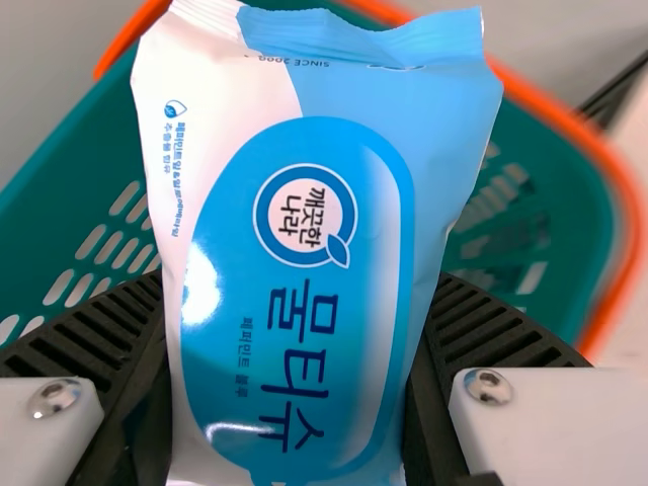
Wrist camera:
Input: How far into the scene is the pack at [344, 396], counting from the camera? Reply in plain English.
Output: Roughly 8.0 centimeters from the viewpoint.
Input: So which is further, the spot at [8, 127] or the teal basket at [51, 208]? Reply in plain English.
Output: The spot at [8, 127] is further.
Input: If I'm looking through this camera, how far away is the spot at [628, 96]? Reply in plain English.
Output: It's roughly 25.6 centimeters from the lens.
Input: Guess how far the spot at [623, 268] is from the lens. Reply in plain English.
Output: I'd estimate 17.3 centimeters.
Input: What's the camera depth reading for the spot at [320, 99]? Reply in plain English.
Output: 7.5 centimeters or so.
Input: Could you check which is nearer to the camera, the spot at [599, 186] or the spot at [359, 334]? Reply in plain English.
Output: Should be the spot at [359, 334].
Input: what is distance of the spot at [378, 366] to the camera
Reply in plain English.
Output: The camera is 8.0 centimeters from the spot at [378, 366].
